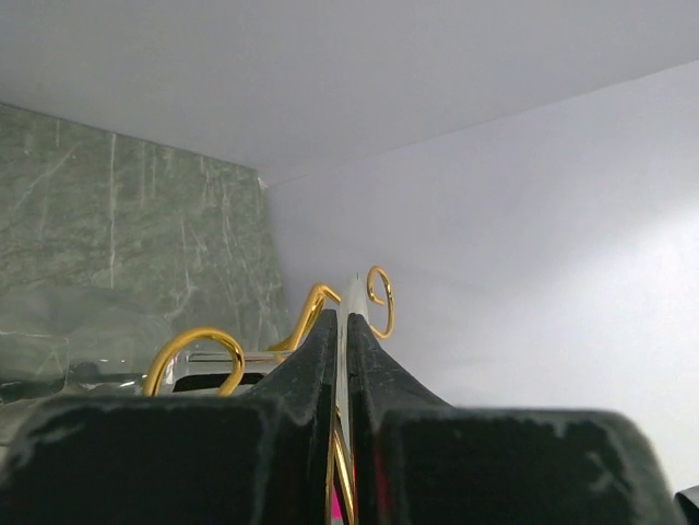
[request] between point (91, 120) and point (674, 57) which is further from camera
Tell me briefly.
[reply] Looks like point (674, 57).
[request] Tell me the distance from the camera to point (259, 68). Tell me briefly.
[reply] Around 0.418 m.
[request] What is the true 3D distance from point (323, 217) to point (607, 396)? Tell me briefly.
[reply] My estimate is 0.576 m.
[request] distance from camera to point (323, 217)? Tell me briefly.
[reply] The depth is 0.815 m.
